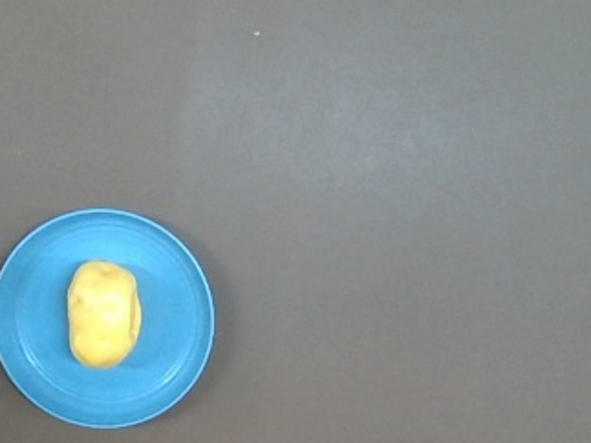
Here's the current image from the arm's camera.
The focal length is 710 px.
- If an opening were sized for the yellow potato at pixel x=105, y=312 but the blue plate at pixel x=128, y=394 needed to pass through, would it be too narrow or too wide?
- too narrow
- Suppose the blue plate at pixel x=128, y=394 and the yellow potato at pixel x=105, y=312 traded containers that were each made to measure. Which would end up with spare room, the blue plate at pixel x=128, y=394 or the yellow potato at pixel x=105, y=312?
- the yellow potato
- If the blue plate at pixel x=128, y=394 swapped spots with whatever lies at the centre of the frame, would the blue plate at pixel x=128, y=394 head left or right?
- right
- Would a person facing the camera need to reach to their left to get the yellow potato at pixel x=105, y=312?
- no
